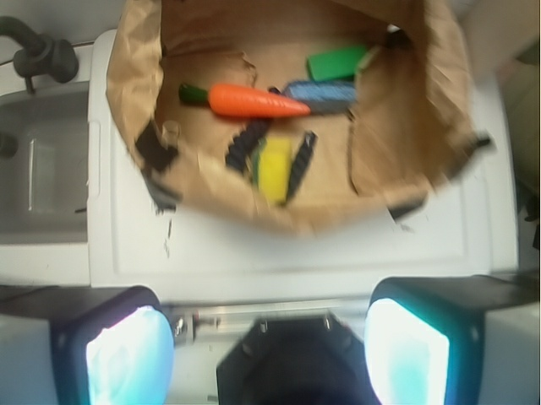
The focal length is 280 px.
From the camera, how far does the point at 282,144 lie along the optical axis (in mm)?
257

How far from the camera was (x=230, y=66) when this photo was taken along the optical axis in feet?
0.95

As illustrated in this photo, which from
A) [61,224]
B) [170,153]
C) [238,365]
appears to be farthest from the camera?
[61,224]

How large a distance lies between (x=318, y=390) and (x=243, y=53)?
1.033 ft

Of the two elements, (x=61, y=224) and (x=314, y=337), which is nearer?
(x=314, y=337)

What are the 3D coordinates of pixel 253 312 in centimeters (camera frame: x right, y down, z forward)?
(-0.4, 10.7, 27.9)

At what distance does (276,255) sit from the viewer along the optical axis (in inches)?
11.00

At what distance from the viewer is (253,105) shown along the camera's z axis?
26.0 centimetres

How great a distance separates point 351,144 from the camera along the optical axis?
0.28 meters

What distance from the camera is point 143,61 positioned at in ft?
0.60

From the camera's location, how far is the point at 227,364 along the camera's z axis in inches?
10.20

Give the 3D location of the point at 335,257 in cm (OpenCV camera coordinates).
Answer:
(7.8, 5.1, 27.8)

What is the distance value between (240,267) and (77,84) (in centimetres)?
29.0

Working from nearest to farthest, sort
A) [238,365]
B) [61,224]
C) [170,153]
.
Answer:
[170,153] < [238,365] < [61,224]

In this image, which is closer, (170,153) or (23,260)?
(170,153)

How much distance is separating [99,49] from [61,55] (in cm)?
4.2

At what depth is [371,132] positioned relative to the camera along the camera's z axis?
0.910 feet

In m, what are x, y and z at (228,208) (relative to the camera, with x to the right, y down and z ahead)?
(-0.017, 0.001, 0.165)

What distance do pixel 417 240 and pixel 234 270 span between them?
0.613ft

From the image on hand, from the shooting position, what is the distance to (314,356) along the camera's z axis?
23.1 centimetres

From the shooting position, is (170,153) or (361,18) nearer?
(170,153)

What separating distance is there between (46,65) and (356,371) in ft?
1.44

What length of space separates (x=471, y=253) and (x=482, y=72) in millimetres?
190
